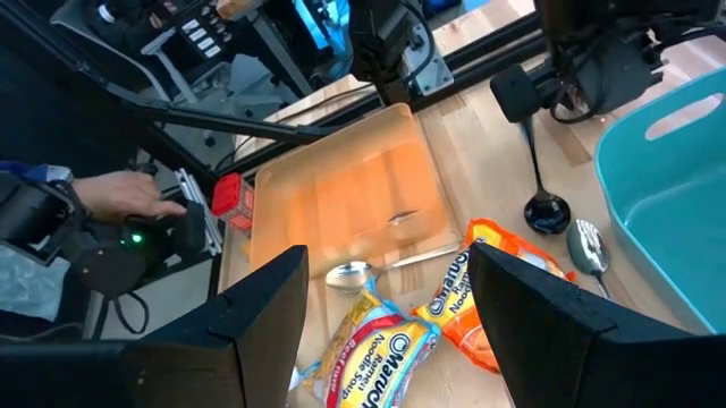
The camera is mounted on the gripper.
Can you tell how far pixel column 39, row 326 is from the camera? 186.5 centimetres, roughly.
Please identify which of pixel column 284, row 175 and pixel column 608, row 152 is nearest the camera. Pixel column 608, row 152, it seems.
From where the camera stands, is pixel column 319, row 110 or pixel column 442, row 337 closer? Pretty sure it's pixel column 442, row 337.
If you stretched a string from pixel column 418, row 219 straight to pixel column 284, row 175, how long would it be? I'd say 24.9 centimetres.
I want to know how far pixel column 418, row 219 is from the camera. The camera is 43.9 centimetres from pixel column 418, row 219.
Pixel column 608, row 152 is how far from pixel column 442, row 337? Approximately 23.1 centimetres.
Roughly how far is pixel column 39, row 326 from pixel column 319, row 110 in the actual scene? Looks like 210.5 centimetres.
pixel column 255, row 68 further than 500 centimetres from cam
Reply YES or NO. NO
